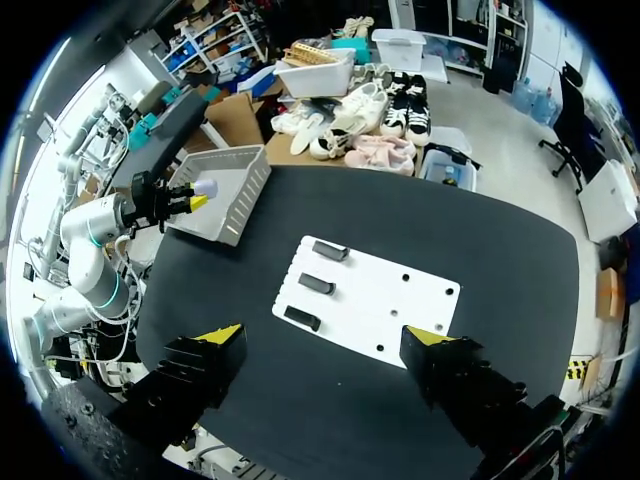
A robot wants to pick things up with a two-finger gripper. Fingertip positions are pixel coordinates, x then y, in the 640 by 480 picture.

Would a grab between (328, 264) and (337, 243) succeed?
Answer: Yes

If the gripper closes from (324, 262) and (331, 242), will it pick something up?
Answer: Yes

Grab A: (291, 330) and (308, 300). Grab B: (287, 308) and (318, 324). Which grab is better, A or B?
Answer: A

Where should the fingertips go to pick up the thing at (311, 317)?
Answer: [[301, 329], [310, 306]]

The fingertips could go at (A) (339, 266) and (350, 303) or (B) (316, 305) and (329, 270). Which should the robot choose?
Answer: B

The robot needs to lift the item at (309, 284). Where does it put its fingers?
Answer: [[315, 297], [324, 275]]

